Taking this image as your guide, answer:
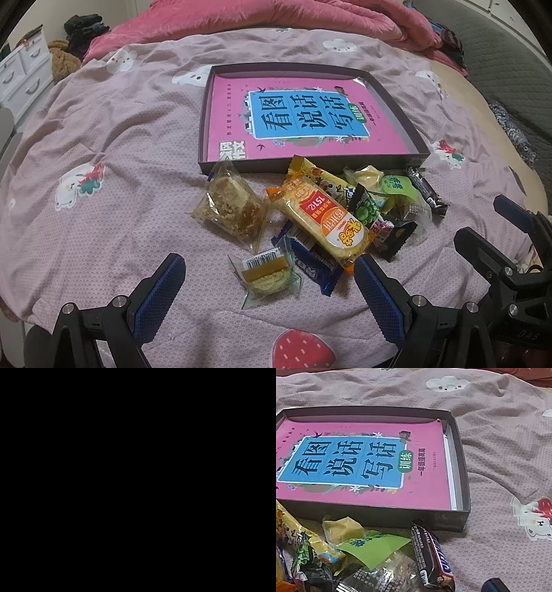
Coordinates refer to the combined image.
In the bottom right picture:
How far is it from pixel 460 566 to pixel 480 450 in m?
0.195

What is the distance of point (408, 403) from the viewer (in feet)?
1.476

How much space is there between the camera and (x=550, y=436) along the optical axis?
378mm

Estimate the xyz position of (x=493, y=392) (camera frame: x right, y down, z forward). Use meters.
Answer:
(0.185, -0.202, 0.525)

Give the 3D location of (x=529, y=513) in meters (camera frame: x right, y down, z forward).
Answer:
(0.150, 0.039, 0.295)

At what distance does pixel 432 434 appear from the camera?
0.390m

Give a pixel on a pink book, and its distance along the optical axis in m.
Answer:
(358, 465), 0.325 m

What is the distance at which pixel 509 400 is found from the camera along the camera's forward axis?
516mm

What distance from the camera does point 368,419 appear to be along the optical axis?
1.365 feet

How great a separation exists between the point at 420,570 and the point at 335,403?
14.98 inches

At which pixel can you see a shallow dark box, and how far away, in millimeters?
[342, 514], 241 millimeters

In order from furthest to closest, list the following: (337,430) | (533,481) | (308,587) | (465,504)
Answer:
1. (337,430)
2. (533,481)
3. (465,504)
4. (308,587)

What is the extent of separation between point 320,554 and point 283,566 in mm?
37

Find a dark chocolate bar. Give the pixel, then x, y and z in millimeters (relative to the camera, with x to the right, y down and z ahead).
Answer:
[433, 558], at (17, 65, 201)

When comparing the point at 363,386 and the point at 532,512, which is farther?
the point at 363,386

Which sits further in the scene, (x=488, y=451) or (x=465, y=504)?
(x=488, y=451)

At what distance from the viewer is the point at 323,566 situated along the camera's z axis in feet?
0.628

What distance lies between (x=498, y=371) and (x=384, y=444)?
1.990 feet

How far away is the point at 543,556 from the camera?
0.739 ft

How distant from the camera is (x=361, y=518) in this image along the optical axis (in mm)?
244
